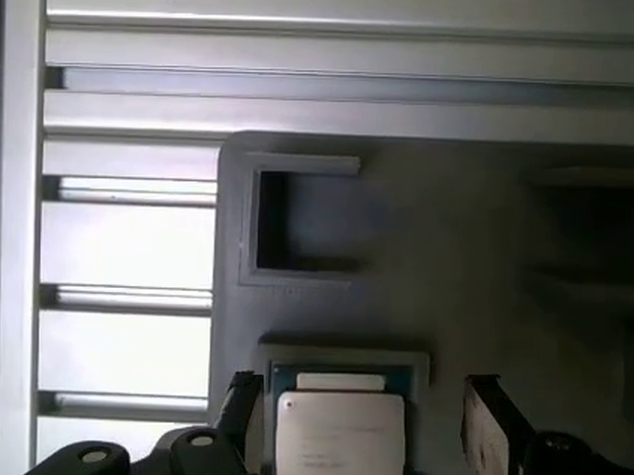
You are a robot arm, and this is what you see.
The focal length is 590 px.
The estimated depth of the spot at (330,119) from the camera is 20.9 centimeters.
The distance between the lens and the spot at (14,315) is 21.8 centimeters.
From the viewpoint of this photo, the spot at (538,303) is 20.7 centimeters away.
The picture puts the spot at (258,138) at a depth of 20.9 centimeters.
The spot at (363,315) appears at a camera distance of 20.8 centimeters.
